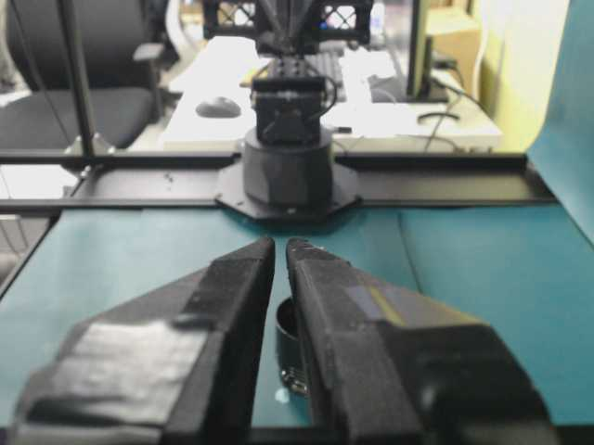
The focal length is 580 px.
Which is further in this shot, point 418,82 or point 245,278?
point 418,82

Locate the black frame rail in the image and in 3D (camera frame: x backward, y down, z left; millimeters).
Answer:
[436, 184], at (-923, -103, -203)

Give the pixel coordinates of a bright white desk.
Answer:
(389, 111)

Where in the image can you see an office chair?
(96, 101)

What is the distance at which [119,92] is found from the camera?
2288 millimetres

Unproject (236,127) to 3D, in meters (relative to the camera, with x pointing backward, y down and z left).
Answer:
(-1.240, -0.262, 0.155)

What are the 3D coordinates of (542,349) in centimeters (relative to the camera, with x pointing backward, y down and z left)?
(-57.1, 9.8, -23.1)

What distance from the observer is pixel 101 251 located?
28.98 inches

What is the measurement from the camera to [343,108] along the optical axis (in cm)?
135.6

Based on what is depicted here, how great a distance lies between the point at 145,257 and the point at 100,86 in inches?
69.60

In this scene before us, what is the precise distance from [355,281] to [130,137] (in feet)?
6.446

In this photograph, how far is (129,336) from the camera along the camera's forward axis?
64 millimetres

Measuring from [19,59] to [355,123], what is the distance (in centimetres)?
154.1

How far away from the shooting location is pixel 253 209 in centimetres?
79.2

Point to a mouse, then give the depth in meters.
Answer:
(219, 107), 1.313 meters

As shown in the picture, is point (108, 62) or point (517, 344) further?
point (108, 62)

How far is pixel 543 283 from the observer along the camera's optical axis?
0.678 m

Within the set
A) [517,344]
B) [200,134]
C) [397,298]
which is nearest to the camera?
[397,298]

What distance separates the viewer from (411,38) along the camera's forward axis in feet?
4.404

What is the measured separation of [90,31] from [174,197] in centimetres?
160.5

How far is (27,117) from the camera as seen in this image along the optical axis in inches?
78.40
